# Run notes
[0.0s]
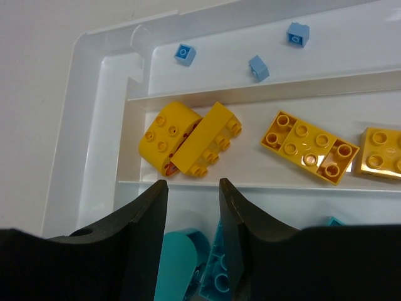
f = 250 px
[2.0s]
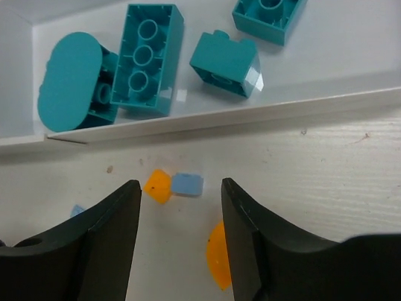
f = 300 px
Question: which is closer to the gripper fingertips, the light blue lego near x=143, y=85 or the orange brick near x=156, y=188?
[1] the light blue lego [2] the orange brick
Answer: [2]

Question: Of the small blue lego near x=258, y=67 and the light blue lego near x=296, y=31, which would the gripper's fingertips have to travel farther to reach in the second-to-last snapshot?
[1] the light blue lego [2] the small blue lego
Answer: [1]

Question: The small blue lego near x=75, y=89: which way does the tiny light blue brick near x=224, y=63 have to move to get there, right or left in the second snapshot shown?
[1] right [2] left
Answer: [2]

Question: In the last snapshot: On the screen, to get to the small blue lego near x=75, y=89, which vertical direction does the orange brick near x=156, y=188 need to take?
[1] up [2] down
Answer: [1]

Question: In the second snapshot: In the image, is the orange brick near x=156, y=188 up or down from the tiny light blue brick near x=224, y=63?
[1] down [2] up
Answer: [1]

